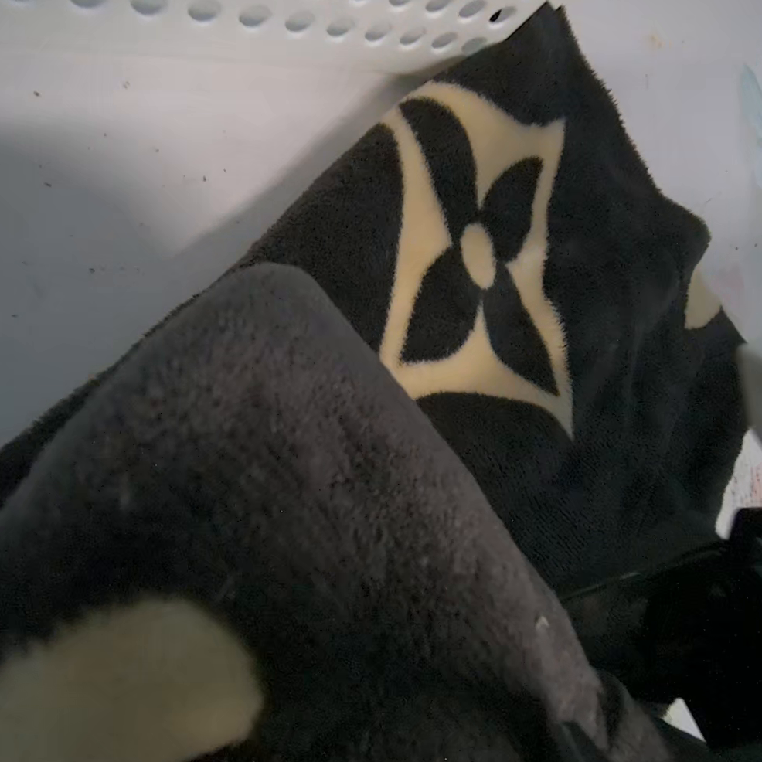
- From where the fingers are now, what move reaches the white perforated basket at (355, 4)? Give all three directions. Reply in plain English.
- 0.5 in to the left, 4.7 in up and 4.4 in forward in the hand's frame.
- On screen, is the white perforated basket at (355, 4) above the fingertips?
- Yes.
